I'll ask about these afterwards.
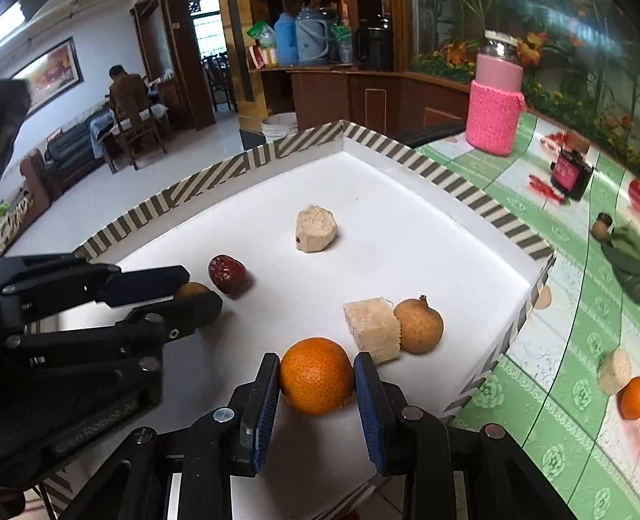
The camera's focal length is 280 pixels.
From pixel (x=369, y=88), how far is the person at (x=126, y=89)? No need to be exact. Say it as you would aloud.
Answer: Two hundred forty-six centimetres
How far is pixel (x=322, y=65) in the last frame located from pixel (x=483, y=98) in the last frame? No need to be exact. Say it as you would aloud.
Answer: One hundred twenty-three centimetres
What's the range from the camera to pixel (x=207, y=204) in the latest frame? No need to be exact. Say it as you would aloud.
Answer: Twenty-two centimetres
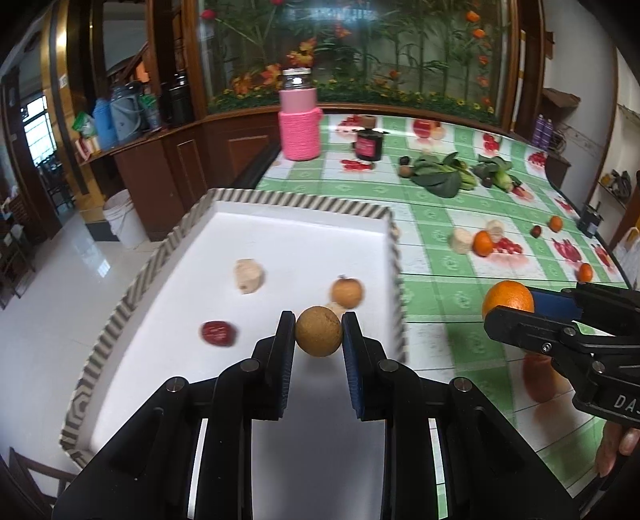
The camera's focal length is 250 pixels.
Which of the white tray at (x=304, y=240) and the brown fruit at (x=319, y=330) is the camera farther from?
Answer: The white tray
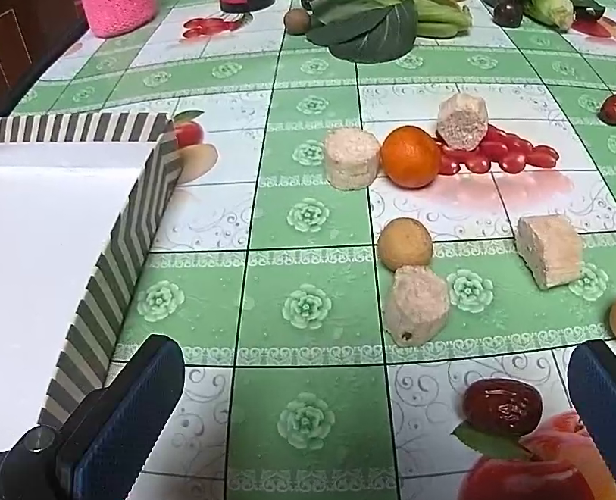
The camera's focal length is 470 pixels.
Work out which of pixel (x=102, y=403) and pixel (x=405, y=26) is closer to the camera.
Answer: Pixel (x=102, y=403)
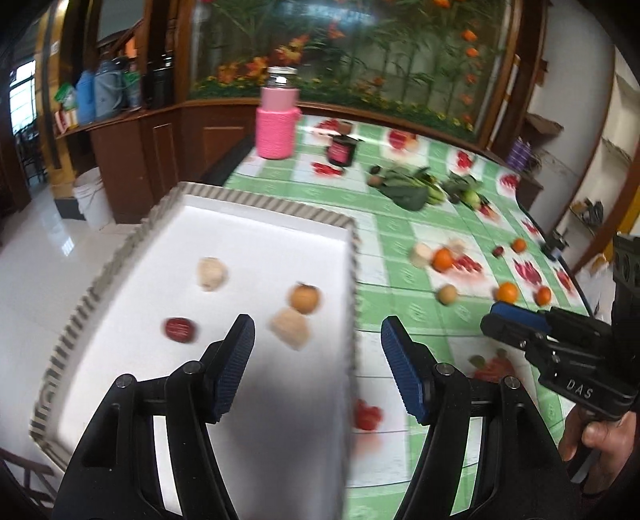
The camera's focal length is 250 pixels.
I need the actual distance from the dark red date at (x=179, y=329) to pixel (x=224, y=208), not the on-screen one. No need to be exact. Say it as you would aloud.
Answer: Seventeen centimetres
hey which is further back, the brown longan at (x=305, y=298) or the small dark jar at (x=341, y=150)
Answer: The small dark jar
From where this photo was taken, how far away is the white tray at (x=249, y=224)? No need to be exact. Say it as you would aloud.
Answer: Twenty-nine centimetres
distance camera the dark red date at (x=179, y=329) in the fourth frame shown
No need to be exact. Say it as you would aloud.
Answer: Seventeen centimetres
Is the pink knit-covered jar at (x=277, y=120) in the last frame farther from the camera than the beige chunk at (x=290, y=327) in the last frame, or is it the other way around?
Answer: The pink knit-covered jar
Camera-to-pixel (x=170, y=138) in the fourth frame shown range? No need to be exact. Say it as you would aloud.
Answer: One hundred eight centimetres
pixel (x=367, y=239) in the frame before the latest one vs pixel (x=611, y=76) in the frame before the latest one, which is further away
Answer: Pixel (x=611, y=76) in the frame before the latest one
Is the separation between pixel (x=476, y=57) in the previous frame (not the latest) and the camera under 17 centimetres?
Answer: No
